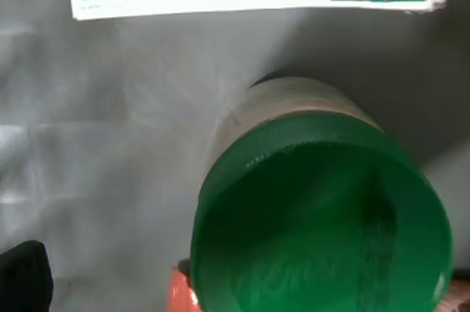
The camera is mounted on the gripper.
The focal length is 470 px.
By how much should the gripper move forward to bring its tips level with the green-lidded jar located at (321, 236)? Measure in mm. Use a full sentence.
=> The axial distance from the jaws to the green-lidded jar located at (321, 236) is 7 mm.
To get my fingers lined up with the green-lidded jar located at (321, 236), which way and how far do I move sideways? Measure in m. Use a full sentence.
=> The left/right displacement of the green-lidded jar located at (321, 236) relative to the tool tip is 0.013 m to the right.
